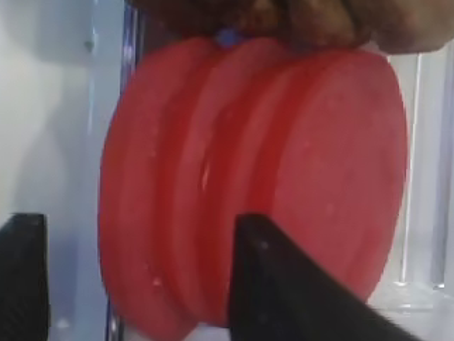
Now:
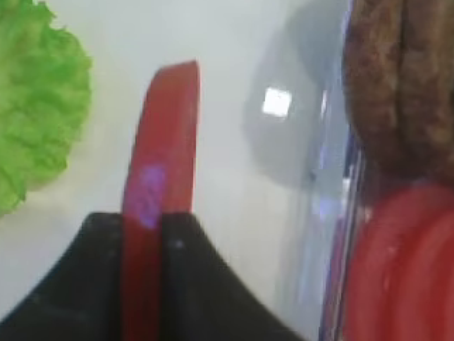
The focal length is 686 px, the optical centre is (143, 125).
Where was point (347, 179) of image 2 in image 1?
[127, 48]
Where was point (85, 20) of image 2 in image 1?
out of view
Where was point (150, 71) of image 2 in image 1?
out of view
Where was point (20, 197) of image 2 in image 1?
out of view
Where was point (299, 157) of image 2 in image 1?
[69, 17]
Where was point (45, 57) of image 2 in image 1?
out of view
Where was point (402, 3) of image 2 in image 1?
out of view
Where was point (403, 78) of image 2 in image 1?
out of view
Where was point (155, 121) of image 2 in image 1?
moved
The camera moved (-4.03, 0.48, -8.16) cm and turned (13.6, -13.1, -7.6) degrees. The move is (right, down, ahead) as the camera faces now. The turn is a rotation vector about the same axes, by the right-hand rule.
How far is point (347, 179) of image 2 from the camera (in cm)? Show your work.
In image 1: (127, 48)
Lens distortion: small
Without the rotation = (127, 48) rotated by (-13.6, 13.1, 7.6) degrees = (286, 221)
Shift in x = 286 − 347 = -61 px
Pixels from centre = 286 − 143 = 143 px
Depth = (focal length × move right − pixels from centre × move ahead) ÷ shift = (686 × (-4.03) − 143 × (-8.16)) ÷ (-61) = (-2764.58 − (-1166.88)) ÷ (-61) = -1597.7 ÷ (-61) = 26.2 cm
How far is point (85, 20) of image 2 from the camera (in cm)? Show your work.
In image 1: out of view, so can't triangulate
Depth by eye ≈ 32.0 cm
